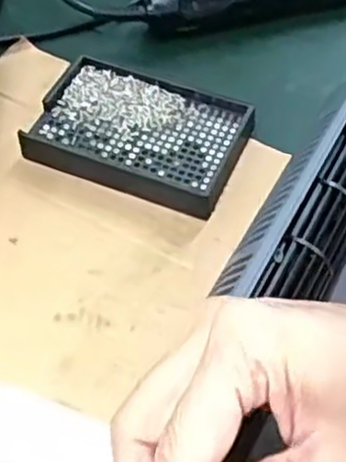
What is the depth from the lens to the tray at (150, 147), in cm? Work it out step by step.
Opposite edges: (43, 100), (235, 165)
Real span across the line of sight: about 14.1 cm
Span in pixels = sqrt((235 - 43)^2 + (165 - 100)^2) = 203 px
Focal length: about 710 px
Distance = focal length * real span / span in pixels = 710 * 14.1 / 203 = 49.3 cm
